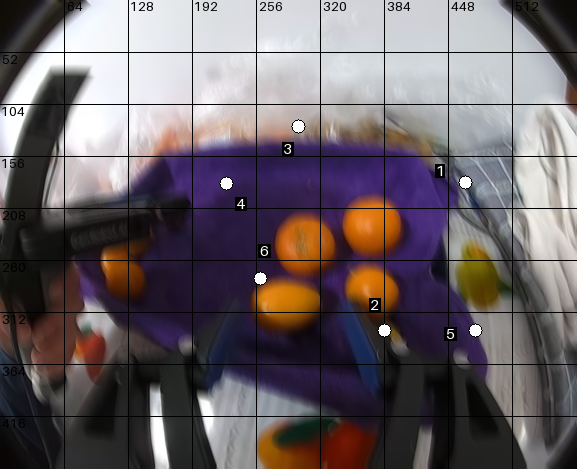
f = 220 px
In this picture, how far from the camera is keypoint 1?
0.165 m
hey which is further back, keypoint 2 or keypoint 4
keypoint 4
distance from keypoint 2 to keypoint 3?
0.222 m
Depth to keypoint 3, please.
0.223 m
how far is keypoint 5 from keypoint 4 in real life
0.261 m
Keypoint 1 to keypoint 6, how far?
0.215 m
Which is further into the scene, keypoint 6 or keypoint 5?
keypoint 6
